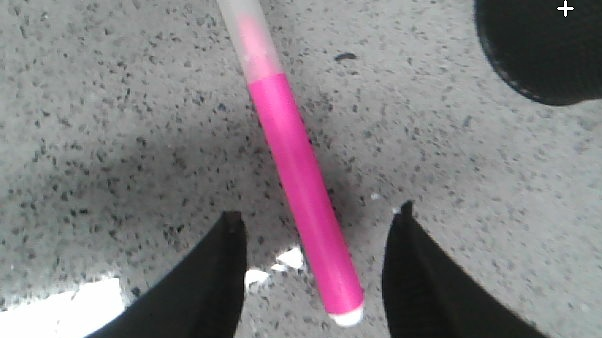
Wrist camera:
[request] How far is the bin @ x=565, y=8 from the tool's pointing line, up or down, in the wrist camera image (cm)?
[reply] up: 4.2 centimeters
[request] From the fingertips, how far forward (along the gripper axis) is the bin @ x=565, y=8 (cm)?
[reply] 8.4 centimeters
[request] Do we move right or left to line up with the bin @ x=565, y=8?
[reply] right
